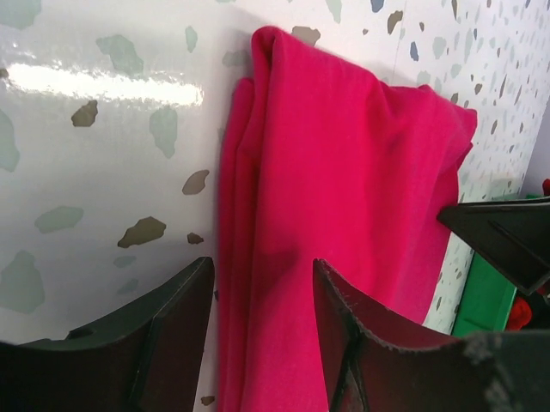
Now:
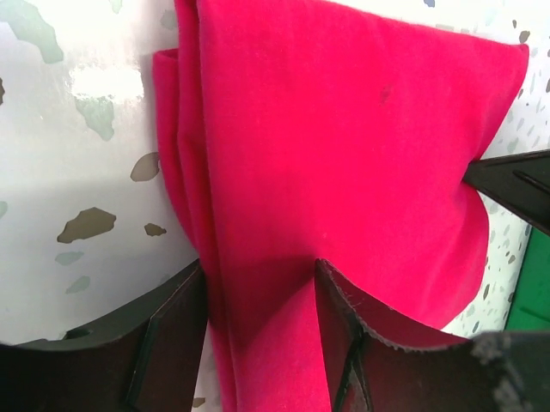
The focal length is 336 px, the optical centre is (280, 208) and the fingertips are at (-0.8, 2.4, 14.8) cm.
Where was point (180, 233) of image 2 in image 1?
[214, 242]
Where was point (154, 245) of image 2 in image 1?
[192, 252]
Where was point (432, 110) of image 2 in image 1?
[417, 158]
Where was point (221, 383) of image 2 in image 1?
[230, 379]
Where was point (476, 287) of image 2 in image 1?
[431, 300]
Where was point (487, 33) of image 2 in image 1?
[453, 84]
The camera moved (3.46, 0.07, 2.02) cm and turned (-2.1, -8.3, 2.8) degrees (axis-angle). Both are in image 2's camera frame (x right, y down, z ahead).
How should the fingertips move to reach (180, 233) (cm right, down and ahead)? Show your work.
In image 1: (214, 242)
Lens distortion: small
Corrected for the turn = (214, 242) rotated by (2.1, 8.3, -2.8) degrees = (265, 231)
Disparity in x = 265 - 180 = 85 px
Pixels from centre = 265 - 280 = -15 px
Depth = (focal length * move right - pixels from centre * move ahead) / disparity = (336 * 3.46 - (-15) * 2.02) / 85 = (1162.56 - (-30.3)) / 85 = 1192.86 / 85 = 14.0 cm
Right of the camera = (x - centre x) * depth / focal length = (180 - 280) * 14.0 / 336 = -4.2 cm
Down from the camera = (y - centre y) * depth / focal length = (233 - 208) * 14.0 / 336 = 1.0 cm
From the fingertips = (right, down, depth) - fingertips = (-4.2, 1.0, 14.0) - (-0.8, 2.4, 14.8) = (-3.4, -1.4, -0.8) cm
Is that point where the fingertips would close? maybe
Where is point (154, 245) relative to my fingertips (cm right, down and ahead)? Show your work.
In image 1: (192, 252)
Lens distortion: small
Corrected for the turn = (192, 252) rotated by (2.1, 8.3, -2.8) degrees = (245, 241)
Disparity in x = 245 - 154 = 91 px
Pixels from centre = 245 - 280 = -35 px
Depth = (focal length * move right - pixels from centre * move ahead) / disparity = (336 * 3.46 - (-35) * 2.02) / 91 = (1162.56 - (-70.7)) / 91 = 1233.26 / 91 = 13.6 cm
Right of the camera = (x - centre x) * depth / focal length = (154 - 280) * 13.6 / 336 = -5.1 cm
Down from the camera = (y - centre y) * depth / focal length = (245 - 208) * 13.6 / 336 = 1.5 cm
From the fingertips = (right, down, depth) - fingertips = (-5.1, 1.5, 13.6) - (-0.8, 2.4, 14.8) = (-4.3, -0.9, -1.2) cm
Is that point where the fingertips would close? maybe
